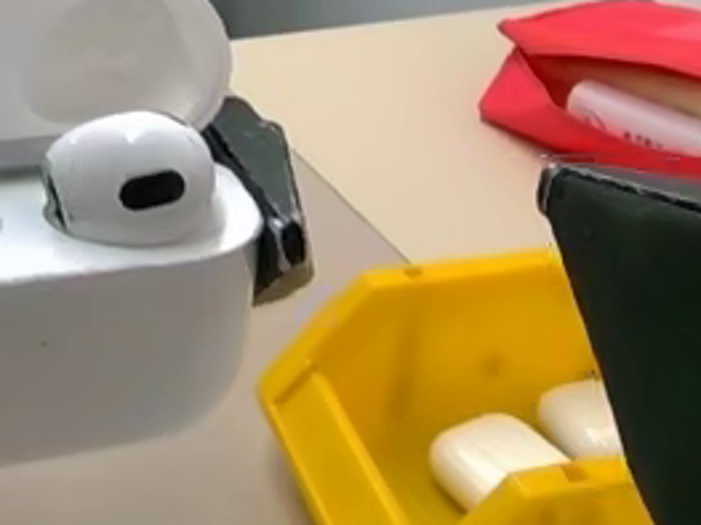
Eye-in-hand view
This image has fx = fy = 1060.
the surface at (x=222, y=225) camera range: 0.15 m
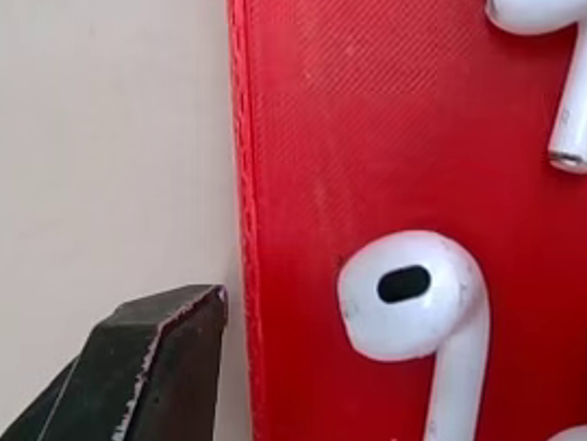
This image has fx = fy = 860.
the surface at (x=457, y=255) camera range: 0.10 m
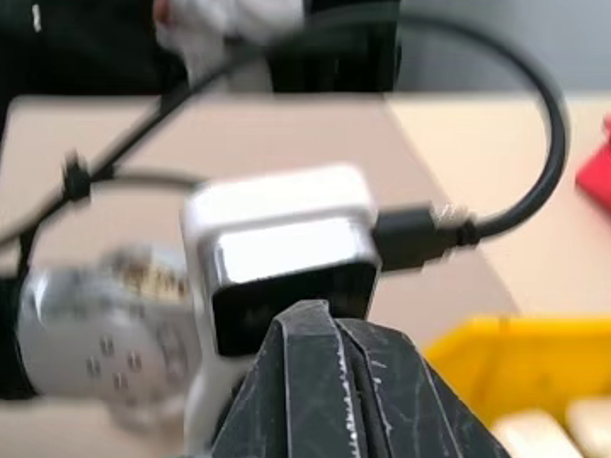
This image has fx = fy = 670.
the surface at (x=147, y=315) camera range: 0.26 m
